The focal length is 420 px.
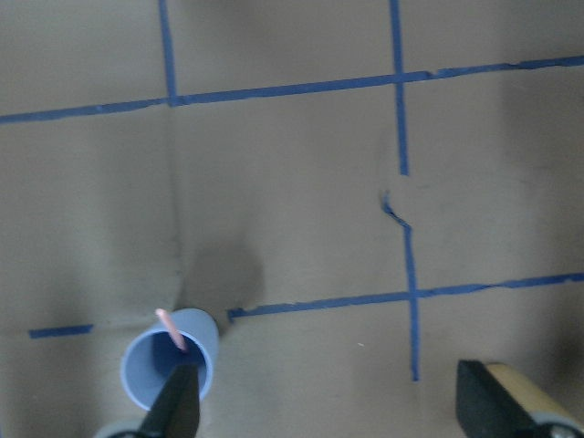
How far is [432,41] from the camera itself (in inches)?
17.62

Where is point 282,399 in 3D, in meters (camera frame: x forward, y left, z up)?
(0.480, 0.017, -0.209)

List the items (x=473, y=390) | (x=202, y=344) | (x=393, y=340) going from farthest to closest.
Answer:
(x=393, y=340), (x=202, y=344), (x=473, y=390)

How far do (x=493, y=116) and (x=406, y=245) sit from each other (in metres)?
0.168

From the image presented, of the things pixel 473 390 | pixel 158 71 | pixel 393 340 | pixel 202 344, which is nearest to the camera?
pixel 473 390

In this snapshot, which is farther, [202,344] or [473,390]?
[202,344]

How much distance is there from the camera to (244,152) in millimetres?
455

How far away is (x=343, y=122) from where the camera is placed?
45.4 centimetres

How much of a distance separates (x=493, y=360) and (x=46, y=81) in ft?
1.900

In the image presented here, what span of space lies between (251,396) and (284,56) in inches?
14.90

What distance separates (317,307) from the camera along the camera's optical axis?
47.1 centimetres

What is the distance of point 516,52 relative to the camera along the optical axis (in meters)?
0.449

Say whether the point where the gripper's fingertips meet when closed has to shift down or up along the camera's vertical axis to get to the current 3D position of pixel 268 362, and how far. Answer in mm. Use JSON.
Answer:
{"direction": "down", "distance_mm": 106}

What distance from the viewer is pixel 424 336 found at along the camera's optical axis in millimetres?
476

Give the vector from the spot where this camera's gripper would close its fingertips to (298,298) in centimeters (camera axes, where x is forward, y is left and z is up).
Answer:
(31.0, 0.9, -3.2)

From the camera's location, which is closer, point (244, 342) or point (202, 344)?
point (202, 344)

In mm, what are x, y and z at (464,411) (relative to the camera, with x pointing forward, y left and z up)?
(139, -55, -65)

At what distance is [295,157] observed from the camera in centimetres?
45.6

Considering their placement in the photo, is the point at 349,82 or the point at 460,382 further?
the point at 349,82

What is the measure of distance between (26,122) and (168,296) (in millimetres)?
240

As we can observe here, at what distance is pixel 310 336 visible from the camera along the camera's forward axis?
1.555 feet

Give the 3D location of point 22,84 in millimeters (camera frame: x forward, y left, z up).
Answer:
(446, 293, 140)

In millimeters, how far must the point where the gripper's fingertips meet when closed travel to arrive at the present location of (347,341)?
329

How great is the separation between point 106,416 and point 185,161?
305 mm

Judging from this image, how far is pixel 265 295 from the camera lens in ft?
1.540

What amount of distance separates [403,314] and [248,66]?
12.61 inches

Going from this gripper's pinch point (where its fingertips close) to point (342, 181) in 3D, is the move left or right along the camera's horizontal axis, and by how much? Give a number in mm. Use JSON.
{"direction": "right", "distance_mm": 38}
